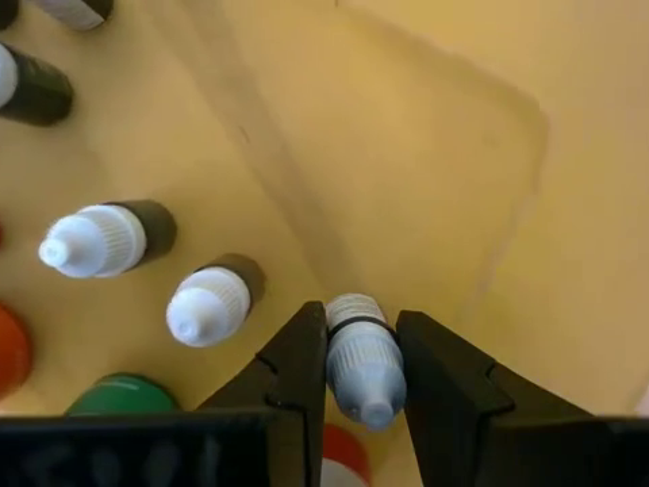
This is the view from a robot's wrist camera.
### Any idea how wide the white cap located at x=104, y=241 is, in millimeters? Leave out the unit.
25

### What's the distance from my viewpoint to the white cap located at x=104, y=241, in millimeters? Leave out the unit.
97

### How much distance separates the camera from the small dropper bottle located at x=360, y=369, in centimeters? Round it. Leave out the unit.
9

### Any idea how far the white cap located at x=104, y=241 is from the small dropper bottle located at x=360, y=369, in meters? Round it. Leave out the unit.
0.06

